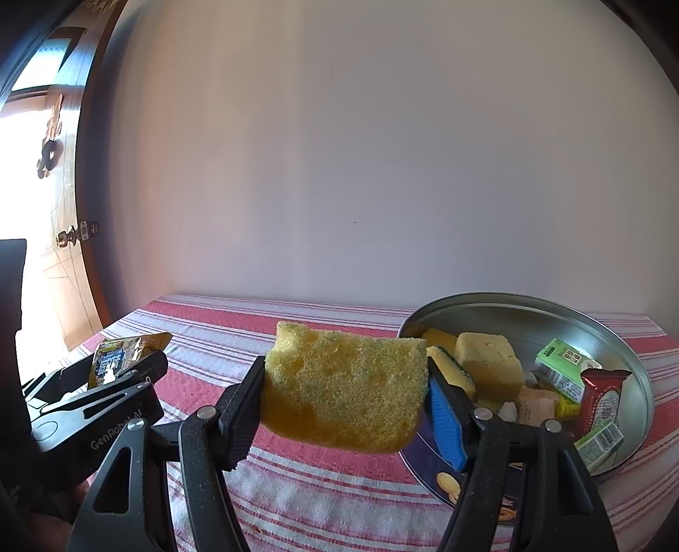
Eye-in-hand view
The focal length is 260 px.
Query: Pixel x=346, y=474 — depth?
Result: Roughly 6 inches.
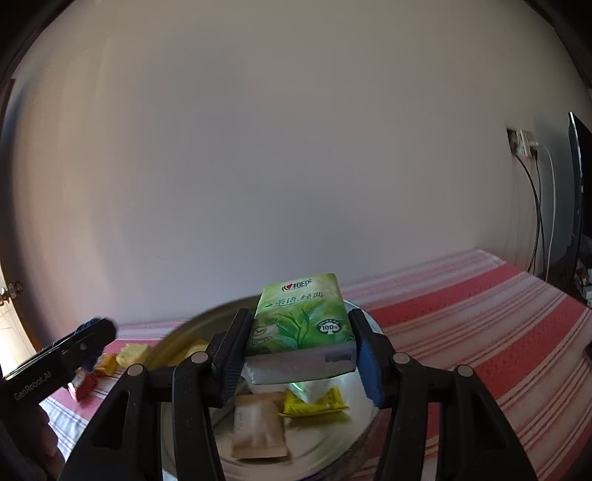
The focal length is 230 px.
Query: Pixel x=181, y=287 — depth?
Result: Roughly 17 inches.
